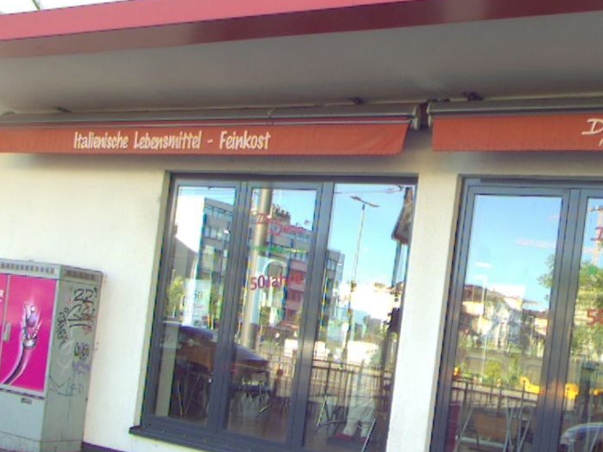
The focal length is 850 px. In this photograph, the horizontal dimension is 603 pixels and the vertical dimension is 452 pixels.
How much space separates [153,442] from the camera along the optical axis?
777 cm

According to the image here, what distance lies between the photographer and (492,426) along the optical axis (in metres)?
6.57

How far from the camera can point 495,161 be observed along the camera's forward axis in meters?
6.29

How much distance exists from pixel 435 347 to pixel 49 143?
174 inches

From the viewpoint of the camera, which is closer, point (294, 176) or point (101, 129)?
point (294, 176)

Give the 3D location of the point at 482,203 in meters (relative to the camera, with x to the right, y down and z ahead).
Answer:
(1.46, -0.17, 6.79)

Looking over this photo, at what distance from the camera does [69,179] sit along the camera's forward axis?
29.3 feet

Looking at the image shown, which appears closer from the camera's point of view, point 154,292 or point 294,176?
point 294,176

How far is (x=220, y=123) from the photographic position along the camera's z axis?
7.36 m

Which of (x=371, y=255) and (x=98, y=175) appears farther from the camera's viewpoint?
(x=371, y=255)

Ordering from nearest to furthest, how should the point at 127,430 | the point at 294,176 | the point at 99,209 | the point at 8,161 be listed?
the point at 294,176 < the point at 127,430 < the point at 99,209 < the point at 8,161

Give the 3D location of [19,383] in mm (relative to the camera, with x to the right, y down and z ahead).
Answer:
(-2635, 1433, 8086)

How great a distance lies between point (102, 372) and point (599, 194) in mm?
4911

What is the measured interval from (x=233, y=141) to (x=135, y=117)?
111cm

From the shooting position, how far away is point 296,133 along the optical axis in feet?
22.6

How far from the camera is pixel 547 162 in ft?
19.9

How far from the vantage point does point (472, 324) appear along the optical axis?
6.58m

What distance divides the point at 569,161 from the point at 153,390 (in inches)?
169

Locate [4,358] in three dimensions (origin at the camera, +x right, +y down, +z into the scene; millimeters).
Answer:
(-2814, 1238, 8267)

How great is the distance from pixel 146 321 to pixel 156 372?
469 mm

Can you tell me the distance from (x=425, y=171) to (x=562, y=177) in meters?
1.09

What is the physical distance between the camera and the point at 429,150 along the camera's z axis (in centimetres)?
664

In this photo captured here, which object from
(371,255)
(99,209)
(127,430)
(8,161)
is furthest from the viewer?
(371,255)
